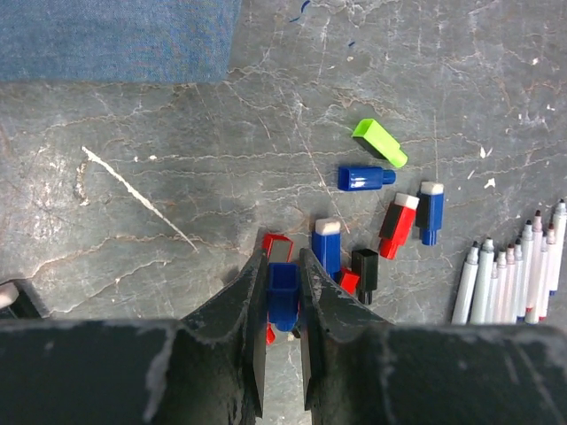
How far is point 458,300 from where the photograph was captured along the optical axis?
0.839 ft

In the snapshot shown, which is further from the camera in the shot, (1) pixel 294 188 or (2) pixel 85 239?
(1) pixel 294 188

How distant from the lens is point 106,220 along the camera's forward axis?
0.155m

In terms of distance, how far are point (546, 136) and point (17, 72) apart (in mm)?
325

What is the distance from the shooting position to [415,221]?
0.745ft

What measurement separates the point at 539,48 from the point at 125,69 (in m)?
0.269

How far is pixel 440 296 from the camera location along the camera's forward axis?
25.3 centimetres

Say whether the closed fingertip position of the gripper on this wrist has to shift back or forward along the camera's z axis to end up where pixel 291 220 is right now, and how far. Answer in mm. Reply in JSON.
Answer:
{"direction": "forward", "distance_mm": 42}

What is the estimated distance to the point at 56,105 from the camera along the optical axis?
0.139 m

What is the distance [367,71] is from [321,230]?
92 millimetres

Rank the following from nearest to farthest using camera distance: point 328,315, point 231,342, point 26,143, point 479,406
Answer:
point 479,406, point 231,342, point 328,315, point 26,143

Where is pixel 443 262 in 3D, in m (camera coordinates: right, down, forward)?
(0.110, 0.036, 0.246)

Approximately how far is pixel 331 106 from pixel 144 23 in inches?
3.89

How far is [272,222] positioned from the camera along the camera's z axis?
0.615 ft

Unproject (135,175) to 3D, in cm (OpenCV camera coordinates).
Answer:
(-6.9, -1.6, 15.6)

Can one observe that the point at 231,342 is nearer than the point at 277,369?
Yes

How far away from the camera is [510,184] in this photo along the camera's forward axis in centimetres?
25.8

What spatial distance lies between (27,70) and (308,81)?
119 mm

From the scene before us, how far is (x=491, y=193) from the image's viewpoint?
0.825 ft

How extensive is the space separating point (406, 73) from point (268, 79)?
0.086 metres

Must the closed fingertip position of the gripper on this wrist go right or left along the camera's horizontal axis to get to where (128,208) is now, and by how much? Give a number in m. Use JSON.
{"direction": "left", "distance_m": 0.071}

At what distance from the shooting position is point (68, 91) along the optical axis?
140 mm

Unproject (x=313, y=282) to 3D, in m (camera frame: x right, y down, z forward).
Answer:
(0.007, 0.021, 0.103)

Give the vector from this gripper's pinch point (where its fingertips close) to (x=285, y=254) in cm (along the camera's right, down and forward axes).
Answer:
(0.1, 0.3, 3.2)

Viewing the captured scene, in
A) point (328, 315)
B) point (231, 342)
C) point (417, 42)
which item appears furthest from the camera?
point (417, 42)

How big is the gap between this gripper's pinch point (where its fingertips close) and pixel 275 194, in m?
0.046
